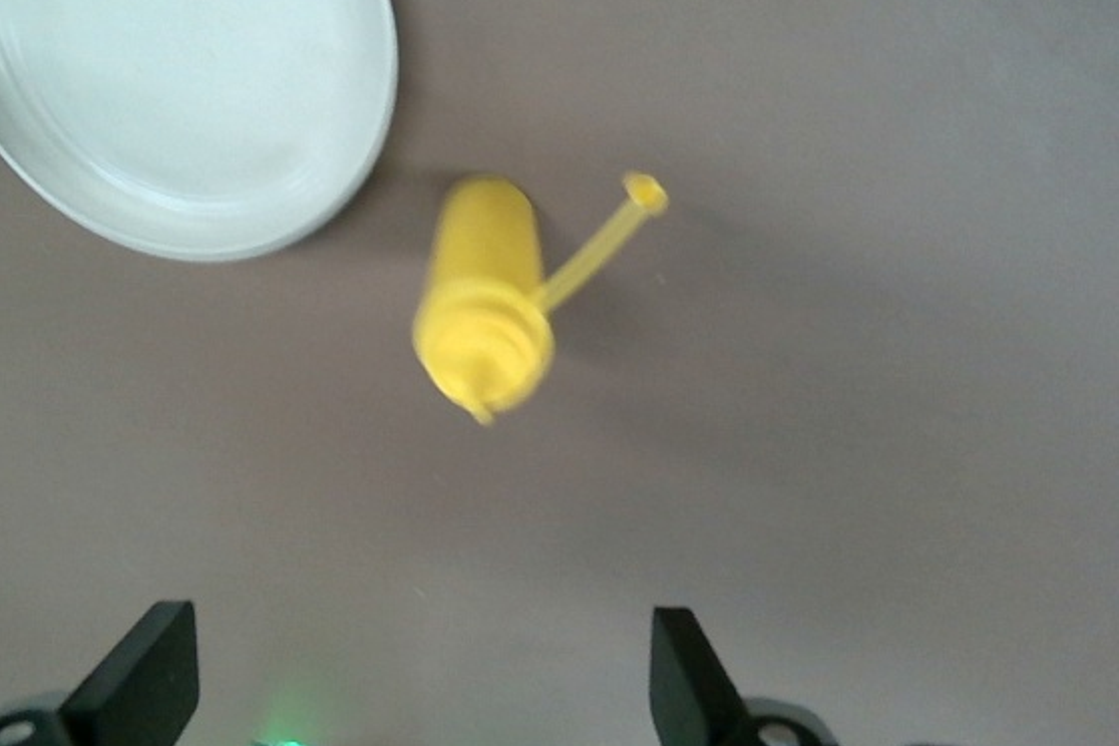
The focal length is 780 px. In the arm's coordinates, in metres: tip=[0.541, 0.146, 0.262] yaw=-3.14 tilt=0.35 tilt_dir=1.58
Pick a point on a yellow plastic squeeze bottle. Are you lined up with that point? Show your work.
Yellow plastic squeeze bottle: at (484, 333)
Going straight down, the gripper lands at: (445, 355)
Offset right in the picture ≈ 0.013 m
Offset up in the picture ≈ 0.009 m
Picture right, in the arm's axes = (cos(yaw), sin(yaw)) = (cos(-3.14), sin(-3.14)) = (-1.000, -0.002)
Picture up, in the arm's axes = (-sin(yaw), cos(yaw)) = (0.002, -1.000)
Move = offset right * picture right + offset up * picture up = 0.013 * (-1.000, -0.002) + 0.009 * (0.002, -1.000) = (-0.013, -0.009) m
Target = tip + move = (0.541, 0.146) + (-0.013, -0.009) = (0.528, 0.137) m
Distance to move = sqrt((-0.013)^2 + (-0.009)^2) = 0.016 m
Lined up (within 0.02 m)? 0.016 < 0.02, so yes
